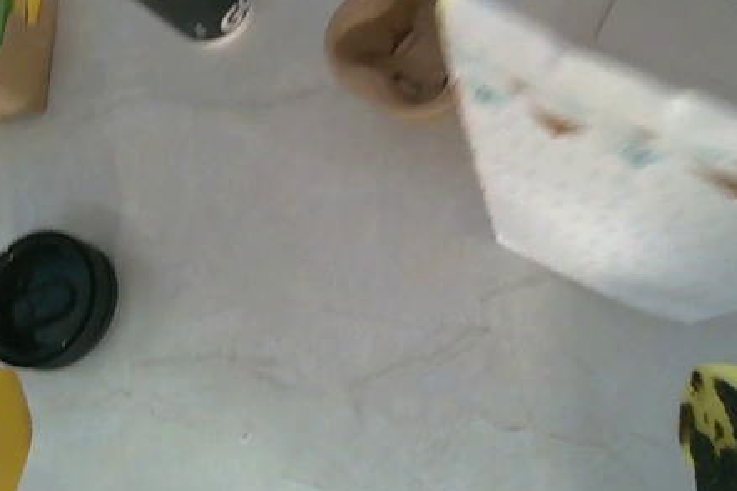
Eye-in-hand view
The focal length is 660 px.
A gripper sweeps horizontally across the image from the left edge to the right edge. Which does it pass first, the brown pulp cup carrier or the loose black lid?
Answer: the loose black lid
If the picture were rotated 90 degrees to the right, would the brown pulp cup carrier sit above or below the loose black lid?
Answer: below
With y measured upward from the image's bottom edge, which of the brown pulp cup carrier or the loose black lid comes first when sorting by y descending?
Answer: the brown pulp cup carrier
